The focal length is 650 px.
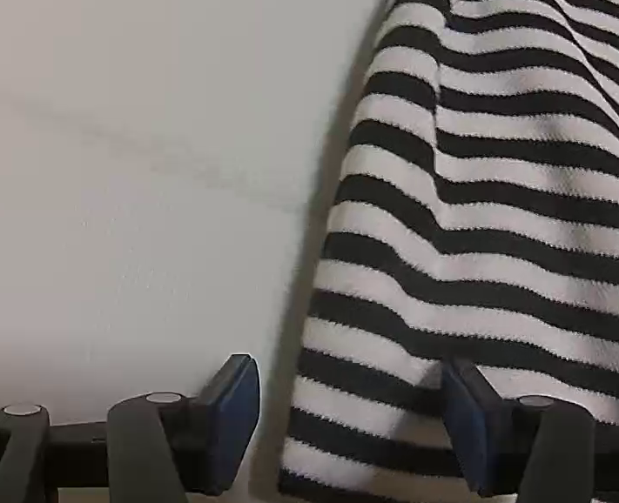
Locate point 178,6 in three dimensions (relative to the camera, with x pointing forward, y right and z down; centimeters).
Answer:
(21.1, -4.6, -8.4)

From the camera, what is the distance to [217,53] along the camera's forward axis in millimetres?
210

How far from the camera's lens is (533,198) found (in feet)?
0.588

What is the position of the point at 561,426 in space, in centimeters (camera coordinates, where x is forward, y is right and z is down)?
(8.8, 3.7, 2.6)

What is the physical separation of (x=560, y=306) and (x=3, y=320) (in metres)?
0.159

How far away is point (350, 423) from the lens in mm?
156

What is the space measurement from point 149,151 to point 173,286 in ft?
0.141

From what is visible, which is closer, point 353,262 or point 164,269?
point 353,262

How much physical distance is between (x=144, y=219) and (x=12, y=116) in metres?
0.055

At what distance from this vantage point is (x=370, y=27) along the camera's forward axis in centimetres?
23.0

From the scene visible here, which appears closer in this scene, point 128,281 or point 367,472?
point 367,472

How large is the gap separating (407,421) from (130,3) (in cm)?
16.1

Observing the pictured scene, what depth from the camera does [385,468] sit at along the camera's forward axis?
0.509ft

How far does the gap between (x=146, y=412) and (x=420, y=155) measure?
4.24 inches

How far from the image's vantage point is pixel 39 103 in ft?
0.624

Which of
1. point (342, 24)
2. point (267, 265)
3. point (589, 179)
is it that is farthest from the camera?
point (342, 24)

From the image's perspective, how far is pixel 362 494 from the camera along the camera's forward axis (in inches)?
6.15

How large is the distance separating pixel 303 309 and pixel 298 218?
2.9 centimetres

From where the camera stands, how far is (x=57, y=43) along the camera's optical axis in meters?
0.195

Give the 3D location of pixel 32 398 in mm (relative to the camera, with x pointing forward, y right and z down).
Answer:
(171, -80, 42)

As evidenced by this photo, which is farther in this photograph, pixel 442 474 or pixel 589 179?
pixel 589 179

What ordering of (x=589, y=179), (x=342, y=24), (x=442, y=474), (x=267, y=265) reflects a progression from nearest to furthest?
(x=442, y=474) < (x=589, y=179) < (x=267, y=265) < (x=342, y=24)

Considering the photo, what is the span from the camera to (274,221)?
7.99 inches
